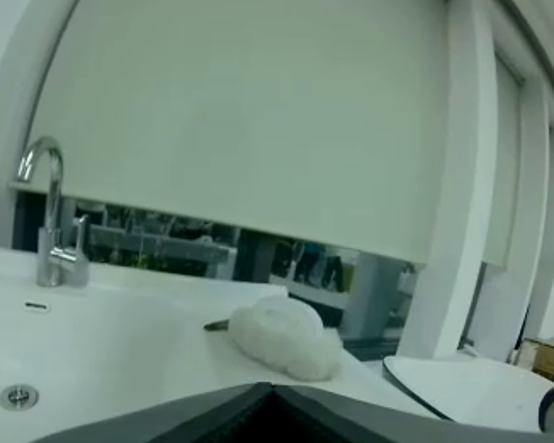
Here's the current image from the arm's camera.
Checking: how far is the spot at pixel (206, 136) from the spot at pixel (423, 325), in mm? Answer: Just about 1331 mm.
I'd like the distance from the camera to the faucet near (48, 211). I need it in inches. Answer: 14.8 in from the camera.
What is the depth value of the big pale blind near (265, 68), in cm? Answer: I'd say 81.9 cm.
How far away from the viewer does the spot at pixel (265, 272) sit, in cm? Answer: The depth is 87.5 cm.
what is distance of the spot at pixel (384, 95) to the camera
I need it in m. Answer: Approximately 1.035 m.
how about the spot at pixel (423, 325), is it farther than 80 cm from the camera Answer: yes
